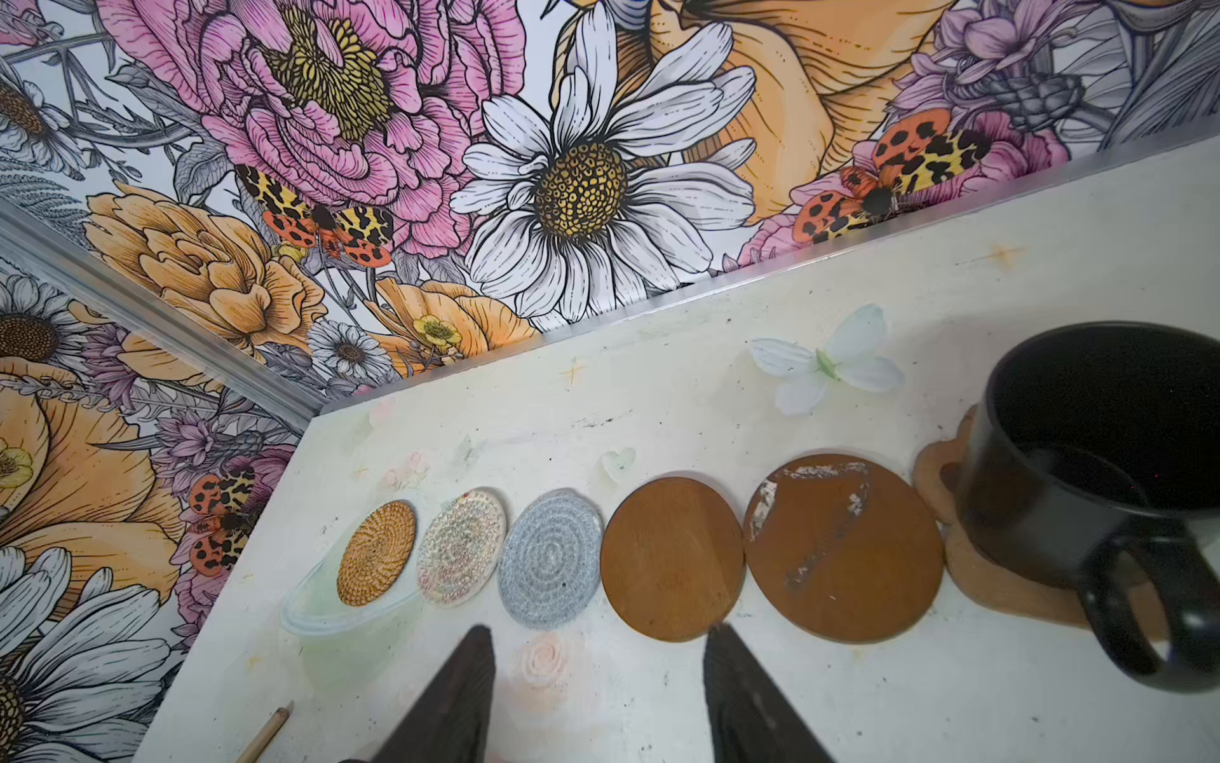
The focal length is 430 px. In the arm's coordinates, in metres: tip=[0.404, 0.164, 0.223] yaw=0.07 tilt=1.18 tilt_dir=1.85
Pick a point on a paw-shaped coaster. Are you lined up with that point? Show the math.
Paw-shaped coaster: at (1009, 589)
Spot straight below the gripper: (766, 717)
Gap right in the image ~ 0.137 m
Gap up in the image ~ 0.047 m
Image right, in the arm's axes = (cos(yaw), sin(yaw)) = (cos(0.07), sin(0.07)) = (0.998, 0.070)
Image up, in the arm's axes = (-sin(yaw), cos(yaw)) = (-0.070, 0.998)
Move = gap right * image right + gap up * image up = 0.137 * (0.998, 0.070) + 0.047 * (-0.070, 0.998) = (0.133, 0.056) m
Target = tip + move = (0.404, 0.164) + (0.133, 0.056) = (0.537, 0.220) m
Length of the move = sqrt(0.133**2 + 0.056**2) = 0.144 m
Lined up (within 0.02 m)? 0.144 >= 0.02, so no
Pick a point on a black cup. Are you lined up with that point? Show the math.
Black cup: at (1090, 461)
Spot straight below the gripper: (766, 717)
Gap right in the image ~ 0.192 m
Gap up in the image ~ 0.096 m
Image right, in the arm's axes = (cos(yaw), sin(yaw)) = (cos(0.07), sin(0.07)) = (0.998, 0.070)
Image up, in the arm's axes = (-sin(yaw), cos(yaw)) = (-0.070, 0.998)
Move = gap right * image right + gap up * image up = 0.192 * (0.998, 0.070) + 0.096 * (-0.070, 0.998) = (0.185, 0.109) m
Target = tip + move = (0.404, 0.164) + (0.185, 0.109) = (0.589, 0.273) m
Length of the move = sqrt(0.185**2 + 0.109**2) = 0.215 m
Lined up (within 0.02 m)? 0.215 >= 0.02, so no
